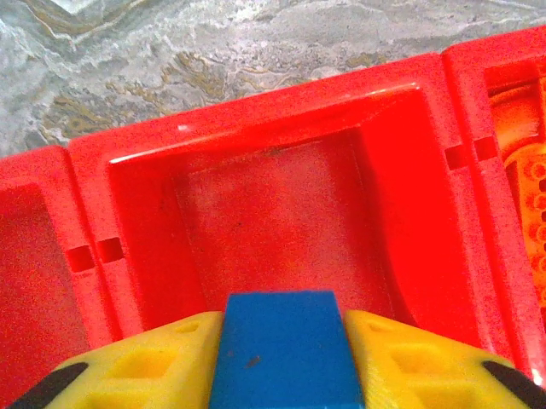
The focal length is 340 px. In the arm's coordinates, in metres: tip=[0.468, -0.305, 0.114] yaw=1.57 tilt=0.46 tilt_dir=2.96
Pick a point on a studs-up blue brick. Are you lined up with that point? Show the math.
Studs-up blue brick: pixel (285, 357)
Going straight down, the gripper lands at: (281, 330)
Gap right in the picture ≈ -0.001 m
Gap up in the picture ≈ 0.001 m
Picture right, in the arm's axes = (cos(yaw), sin(yaw)) = (cos(1.57), sin(1.57)) = (0.001, 1.000)
Picture up, in the arm's axes = (-sin(yaw), cos(yaw)) = (-1.000, 0.001)
Move = gap right × picture right + gap up × picture up = -0.001 × (0.001, 1.000) + 0.001 × (-1.000, 0.001) = (-0.001, -0.001) m
Target = tip + move = (0.468, -0.305) + (-0.001, -0.001) = (0.467, -0.306) m
Distance to move = √((-0.001)² + (-0.001)²) = 0.001 m
Lined up (within 0.02 m)? 0.001 < 0.02, so yes
